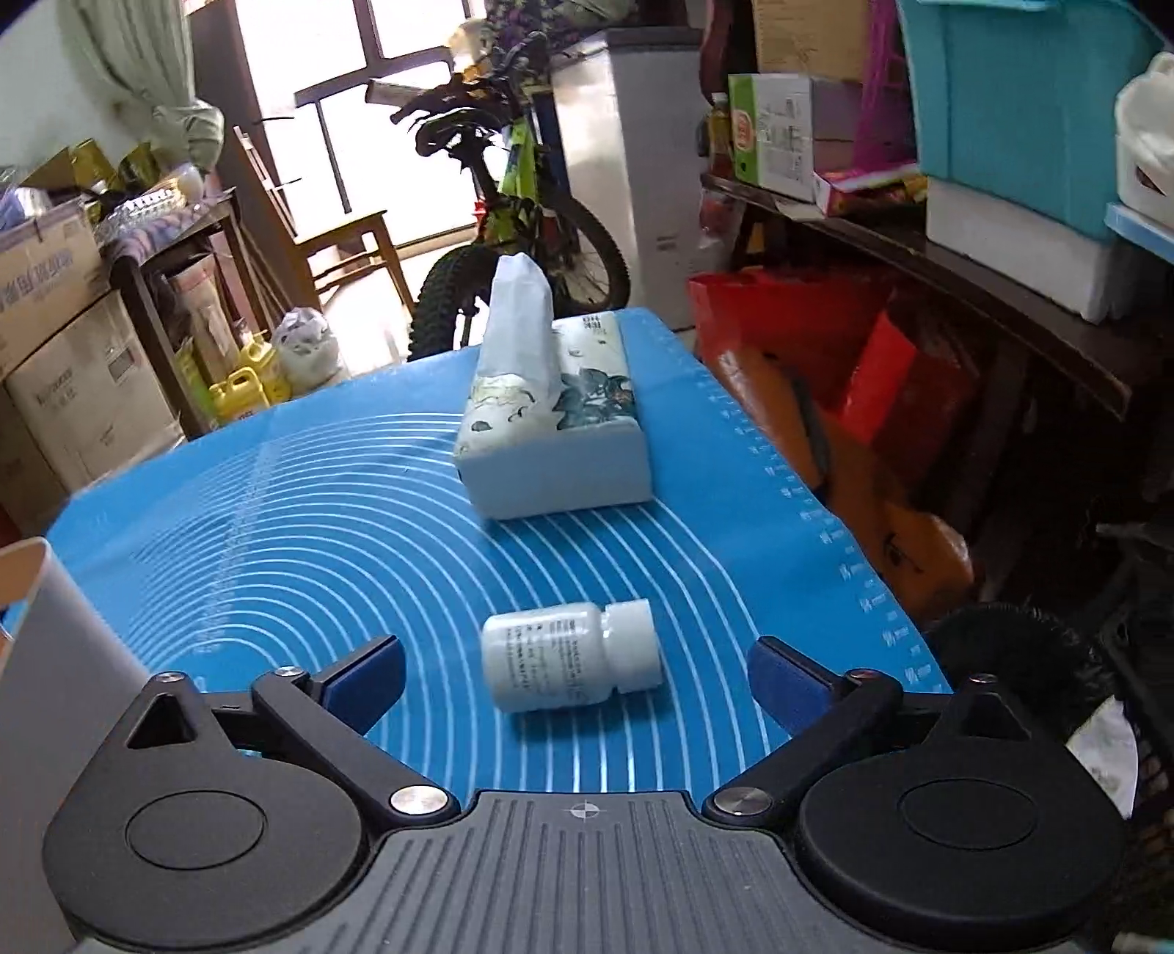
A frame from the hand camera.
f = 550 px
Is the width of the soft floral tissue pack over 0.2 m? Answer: no
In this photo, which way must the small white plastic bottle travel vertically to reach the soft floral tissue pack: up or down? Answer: up
